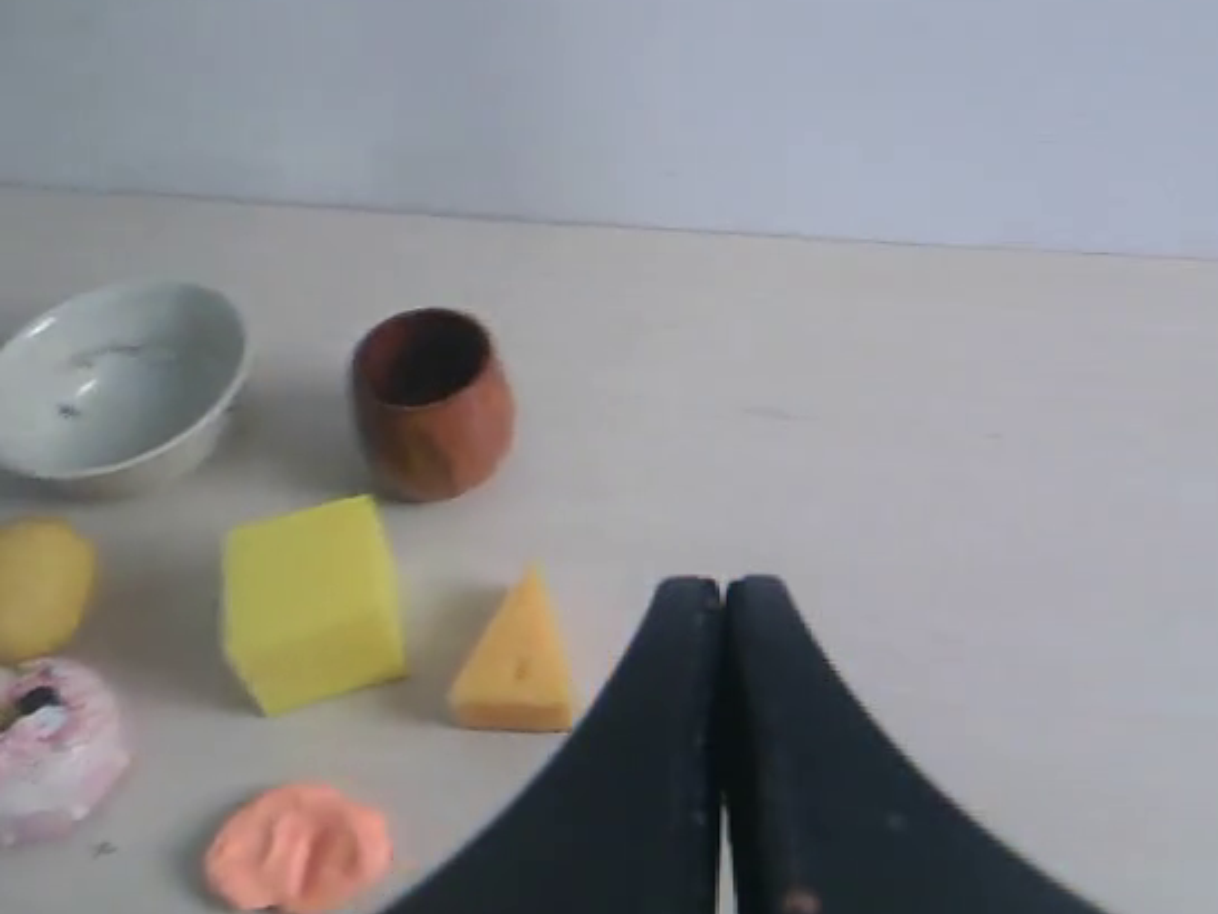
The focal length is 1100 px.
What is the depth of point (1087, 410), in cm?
59.8
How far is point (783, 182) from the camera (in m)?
0.660
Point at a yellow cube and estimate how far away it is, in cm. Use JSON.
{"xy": [316, 604], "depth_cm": 45.3}
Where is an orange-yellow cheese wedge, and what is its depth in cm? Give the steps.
Location: (517, 655)
Edges: (510, 588), (510, 729)
Apparent size = 729 − 588 = 141 px
Real size ≈ 5.8 cm
Depth = focal length × real size ÷ apparent size = 1100 × 5.8 ÷ 141 = 45.2 cm
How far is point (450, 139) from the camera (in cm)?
66.3
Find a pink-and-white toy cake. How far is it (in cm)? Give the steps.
Location: (50, 751)
Edges: (65, 660), (65, 832)
Apparent size = 832 − 660 = 172 px
Real size ≈ 6.7 cm
Depth = focal length × real size ÷ apparent size = 1100 × 6.7 ÷ 172 = 42.8 cm
